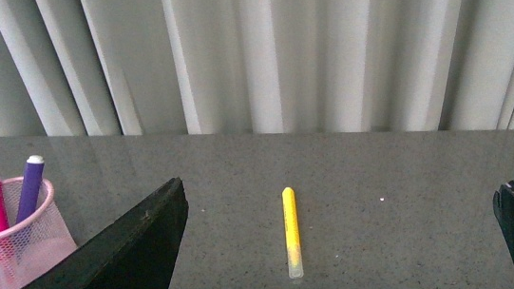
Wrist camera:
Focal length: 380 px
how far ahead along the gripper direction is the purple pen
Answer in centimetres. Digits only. 22.1
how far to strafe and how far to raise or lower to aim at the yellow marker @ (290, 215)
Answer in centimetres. 2.7 left, 28.5 down
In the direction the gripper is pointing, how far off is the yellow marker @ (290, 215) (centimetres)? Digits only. 26.5
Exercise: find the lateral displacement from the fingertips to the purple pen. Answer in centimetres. 28.8 left
